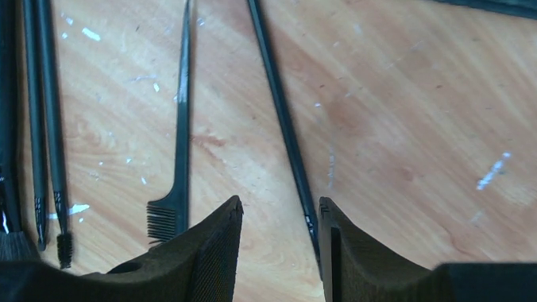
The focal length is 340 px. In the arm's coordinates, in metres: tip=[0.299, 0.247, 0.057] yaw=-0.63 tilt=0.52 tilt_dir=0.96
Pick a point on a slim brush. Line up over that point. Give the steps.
Slim brush: at (39, 165)
Spot straight below the gripper: (285, 169)
Error right in the image ≈ -0.135 m
Error up in the image ≈ 0.003 m
Image right, in the arm's axes = (cos(yaw), sin(yaw)) = (cos(-0.63), sin(-0.63)) = (0.808, -0.589)
Image up, in the arm's axes = (-sin(yaw), cos(yaw)) = (0.589, 0.808)
Move = error right * image right + error up * image up = -0.135 * (0.808, -0.589) + 0.003 * (0.589, 0.808) = (-0.107, 0.082) m
Goal = tip + move = (0.299, 0.247) + (-0.107, 0.082) = (0.192, 0.329) m
Distance to move = sqrt((-0.107)^2 + 0.082^2) = 0.135 m
Lined up before the move (within 0.02 m)? 0.135 >= 0.02, so no
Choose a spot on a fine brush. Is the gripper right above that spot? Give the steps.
Fine brush: at (259, 34)
Spot straight below the gripper: (285, 169)
Error right in the image ≈ -0.011 m
Error up in the image ≈ 0.070 m
Image right, in the arm's axes = (cos(yaw), sin(yaw)) = (cos(-0.63), sin(-0.63)) = (0.808, -0.589)
Image up, in the arm's axes = (-sin(yaw), cos(yaw)) = (0.589, 0.808)
Move = error right * image right + error up * image up = -0.011 * (0.808, -0.589) + 0.070 * (0.589, 0.808) = (0.032, 0.063) m
Goal = tip + move = (0.299, 0.247) + (0.032, 0.063) = (0.331, 0.310) m
Distance to move = sqrt(0.032^2 + 0.063^2) = 0.071 m
Lined up (within 0.02 m)? 0.071 >= 0.02, so no
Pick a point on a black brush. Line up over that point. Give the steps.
Black brush: at (168, 209)
Spot straight below the gripper: (285, 169)
Error right in the image ≈ -0.068 m
Error up in the image ≈ -0.025 m
Image right, in the arm's axes = (cos(yaw), sin(yaw)) = (cos(-0.63), sin(-0.63)) = (0.808, -0.589)
Image up, in the arm's axes = (-sin(yaw), cos(yaw)) = (0.589, 0.808)
Move = error right * image right + error up * image up = -0.068 * (0.808, -0.589) + (-0.025) * (0.589, 0.808) = (-0.070, 0.020) m
Goal = tip + move = (0.299, 0.247) + (-0.070, 0.020) = (0.229, 0.267) m
Distance to move = sqrt((-0.070)^2 + 0.020^2) = 0.073 m
Lined up before the move (within 0.02 m)? 0.073 >= 0.02, so no
